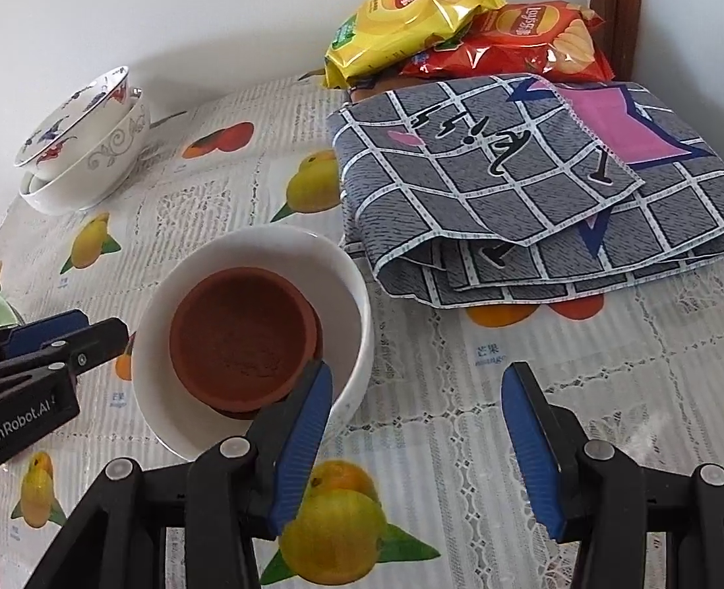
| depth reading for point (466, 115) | 0.26 metres |
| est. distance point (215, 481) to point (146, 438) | 0.19 metres |
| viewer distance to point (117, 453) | 0.22 metres |
